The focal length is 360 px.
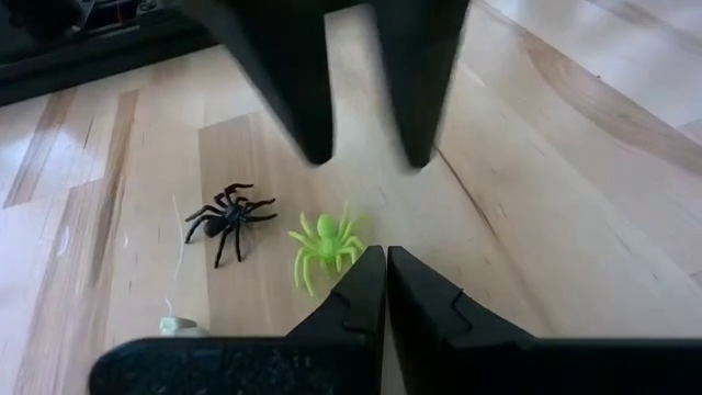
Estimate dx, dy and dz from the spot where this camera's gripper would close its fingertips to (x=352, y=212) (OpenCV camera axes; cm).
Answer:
(-1.1, -1.5, 1.6)

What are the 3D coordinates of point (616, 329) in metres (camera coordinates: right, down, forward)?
(0.068, 0.033, 0.091)

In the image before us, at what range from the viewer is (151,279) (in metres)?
0.120

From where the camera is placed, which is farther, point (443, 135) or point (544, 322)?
point (443, 135)

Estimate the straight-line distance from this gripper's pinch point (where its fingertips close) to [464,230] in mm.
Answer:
28

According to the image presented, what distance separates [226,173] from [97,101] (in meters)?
0.113

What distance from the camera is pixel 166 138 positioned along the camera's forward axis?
0.167 meters

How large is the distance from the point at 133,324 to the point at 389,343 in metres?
0.080

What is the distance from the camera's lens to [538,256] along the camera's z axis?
107mm

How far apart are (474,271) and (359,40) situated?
0.150 meters

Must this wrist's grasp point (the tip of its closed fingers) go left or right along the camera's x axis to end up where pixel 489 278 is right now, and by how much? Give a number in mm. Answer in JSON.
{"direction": "right", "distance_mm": 30}

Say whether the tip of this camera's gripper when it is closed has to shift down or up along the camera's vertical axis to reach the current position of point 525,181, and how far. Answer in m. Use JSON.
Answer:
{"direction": "up", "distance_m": 0.026}

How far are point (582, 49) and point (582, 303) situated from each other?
131 mm

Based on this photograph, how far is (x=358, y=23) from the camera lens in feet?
0.695

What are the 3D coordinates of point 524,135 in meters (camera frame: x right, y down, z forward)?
(0.067, -0.025, 0.138)

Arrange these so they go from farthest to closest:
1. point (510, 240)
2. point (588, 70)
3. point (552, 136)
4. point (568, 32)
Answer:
point (568, 32)
point (588, 70)
point (552, 136)
point (510, 240)

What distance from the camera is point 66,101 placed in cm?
20.1

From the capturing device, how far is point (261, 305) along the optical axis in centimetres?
10.9

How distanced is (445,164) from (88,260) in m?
0.137

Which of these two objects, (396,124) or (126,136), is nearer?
(396,124)

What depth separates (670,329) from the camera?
9.0 centimetres

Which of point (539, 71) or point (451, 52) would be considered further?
point (539, 71)

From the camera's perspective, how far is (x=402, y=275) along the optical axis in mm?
85

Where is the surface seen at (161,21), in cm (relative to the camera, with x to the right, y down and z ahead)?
(-11.3, -10.5, 20.7)

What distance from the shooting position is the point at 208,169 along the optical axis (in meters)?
0.150

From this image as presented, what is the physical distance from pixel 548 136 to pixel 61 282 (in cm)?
18.6

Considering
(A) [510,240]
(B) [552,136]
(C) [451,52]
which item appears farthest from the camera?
(B) [552,136]
